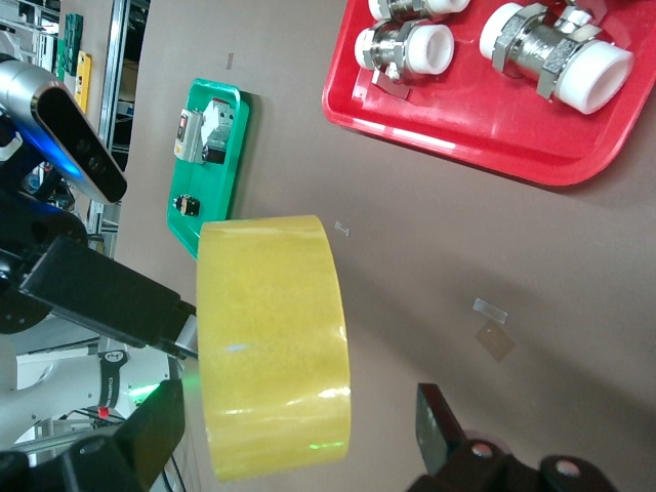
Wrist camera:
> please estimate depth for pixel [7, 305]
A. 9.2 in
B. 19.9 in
A
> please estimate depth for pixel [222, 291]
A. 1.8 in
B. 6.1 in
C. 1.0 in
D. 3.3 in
B
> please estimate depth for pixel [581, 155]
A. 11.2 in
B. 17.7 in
A
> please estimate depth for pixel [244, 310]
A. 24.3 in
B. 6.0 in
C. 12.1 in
B
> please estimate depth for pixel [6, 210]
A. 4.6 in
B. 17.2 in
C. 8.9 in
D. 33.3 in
C
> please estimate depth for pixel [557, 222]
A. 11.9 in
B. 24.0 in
A
